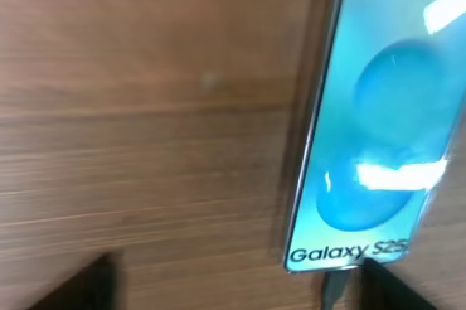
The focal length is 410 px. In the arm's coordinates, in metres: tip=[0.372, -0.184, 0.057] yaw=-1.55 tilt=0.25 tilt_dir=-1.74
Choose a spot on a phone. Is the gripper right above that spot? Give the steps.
Phone: at (417, 10)
Where the gripper would land: (196, 131)
Gap right in the image ≈ 0.080 m
Gap up in the image ≈ 0.044 m
Image right, in the arm's axes = (cos(yaw), sin(yaw)) = (cos(-1.55), sin(-1.55)) = (0.021, -1.000)
Image up, in the arm's axes = (-sin(yaw), cos(yaw)) = (1.000, 0.021)
Move = gap right × image right + gap up × image up = 0.080 × (0.021, -1.000) + 0.044 × (1.000, 0.021) = (0.046, -0.079) m
Target = tip + move = (0.372, -0.184) + (0.046, -0.079) = (0.418, -0.263) m
Length of the move = √(0.046² + (-0.079)²) = 0.091 m
Lined up (within 0.02 m)? 0.091 ≥ 0.02, so no
